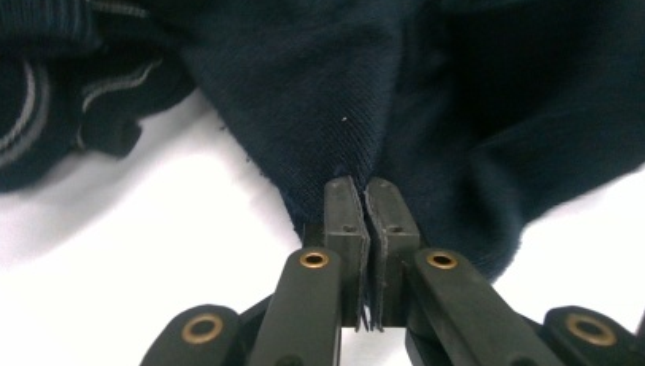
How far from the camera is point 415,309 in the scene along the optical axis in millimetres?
75

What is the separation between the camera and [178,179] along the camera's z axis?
0.15 metres

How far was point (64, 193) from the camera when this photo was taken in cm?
14.4

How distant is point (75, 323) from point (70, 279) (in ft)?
0.06

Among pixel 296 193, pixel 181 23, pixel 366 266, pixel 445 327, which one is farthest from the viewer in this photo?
pixel 181 23

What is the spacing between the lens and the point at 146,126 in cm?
16.5

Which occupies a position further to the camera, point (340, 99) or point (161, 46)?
point (161, 46)

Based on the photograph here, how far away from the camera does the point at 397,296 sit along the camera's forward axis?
81 millimetres

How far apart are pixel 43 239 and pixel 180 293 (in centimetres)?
5.9

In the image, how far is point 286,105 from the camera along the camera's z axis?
0.442ft

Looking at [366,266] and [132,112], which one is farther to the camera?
[132,112]

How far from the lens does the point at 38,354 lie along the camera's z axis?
115 mm

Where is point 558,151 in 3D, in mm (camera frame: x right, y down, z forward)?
(92, -12, 133)

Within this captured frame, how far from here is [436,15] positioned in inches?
6.36

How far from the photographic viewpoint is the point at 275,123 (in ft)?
0.44

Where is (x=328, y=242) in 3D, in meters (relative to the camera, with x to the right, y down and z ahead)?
(0.001, 0.014, 0.082)

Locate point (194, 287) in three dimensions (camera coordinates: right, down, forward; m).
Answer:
(-0.049, 0.040, 0.131)

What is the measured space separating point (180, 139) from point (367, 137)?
9.4 cm

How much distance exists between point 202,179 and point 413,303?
11.1 centimetres

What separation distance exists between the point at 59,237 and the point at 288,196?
0.09 m

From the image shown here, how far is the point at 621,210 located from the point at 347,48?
0.527 ft

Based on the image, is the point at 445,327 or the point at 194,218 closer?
the point at 445,327

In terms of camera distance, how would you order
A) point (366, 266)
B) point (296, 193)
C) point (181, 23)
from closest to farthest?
1. point (366, 266)
2. point (296, 193)
3. point (181, 23)
